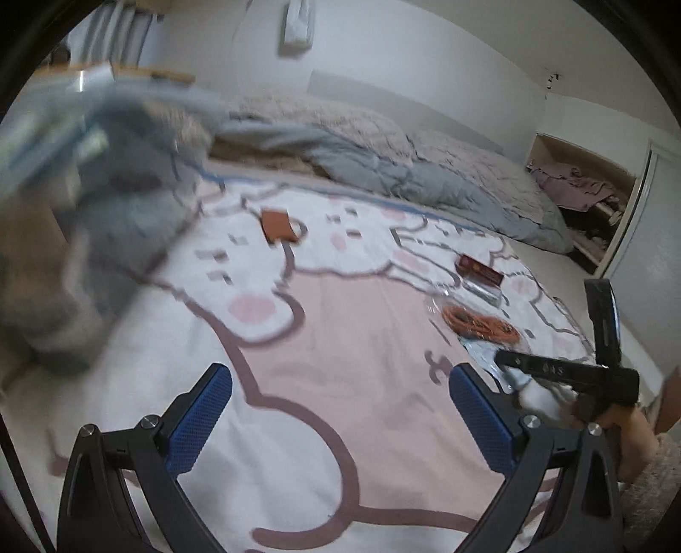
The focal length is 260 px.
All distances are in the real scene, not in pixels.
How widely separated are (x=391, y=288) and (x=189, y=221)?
318 mm

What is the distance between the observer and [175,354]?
0.170 m

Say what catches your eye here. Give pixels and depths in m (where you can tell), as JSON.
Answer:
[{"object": "cable", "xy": [479, 325]}, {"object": "clear storage bin", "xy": [64, 204]}, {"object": "red box", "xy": [479, 267], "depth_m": 0.400}]

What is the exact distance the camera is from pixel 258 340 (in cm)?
20.8

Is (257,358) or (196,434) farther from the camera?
(257,358)

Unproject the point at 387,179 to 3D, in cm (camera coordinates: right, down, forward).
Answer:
(15.7, -35.8, 77.0)

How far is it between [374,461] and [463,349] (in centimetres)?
17.0

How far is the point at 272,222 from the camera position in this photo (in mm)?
391

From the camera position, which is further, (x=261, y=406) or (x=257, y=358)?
(x=257, y=358)

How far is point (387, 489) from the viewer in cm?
12.7

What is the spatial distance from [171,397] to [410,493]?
0.168 metres

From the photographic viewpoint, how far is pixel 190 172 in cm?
27.7

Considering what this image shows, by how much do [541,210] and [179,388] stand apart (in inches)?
53.79

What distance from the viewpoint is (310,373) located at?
0.641 ft

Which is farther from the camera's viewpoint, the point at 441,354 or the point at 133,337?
the point at 441,354

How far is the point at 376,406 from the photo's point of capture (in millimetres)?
181

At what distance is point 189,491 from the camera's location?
93 millimetres

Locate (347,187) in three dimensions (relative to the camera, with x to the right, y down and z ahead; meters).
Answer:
(0.028, -0.314, 0.746)
